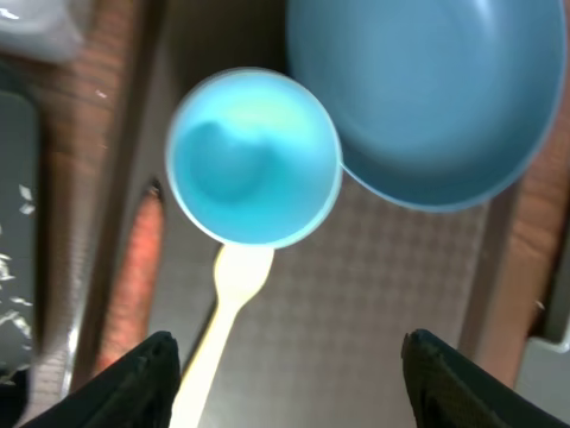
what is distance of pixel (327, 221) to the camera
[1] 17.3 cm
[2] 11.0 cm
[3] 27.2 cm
[3]
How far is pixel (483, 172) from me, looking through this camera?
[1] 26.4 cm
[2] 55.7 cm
[1]
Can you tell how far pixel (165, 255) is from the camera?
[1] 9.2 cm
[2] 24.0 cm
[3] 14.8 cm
[2]
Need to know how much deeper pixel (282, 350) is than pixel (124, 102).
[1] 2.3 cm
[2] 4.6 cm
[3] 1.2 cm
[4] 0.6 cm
[2]
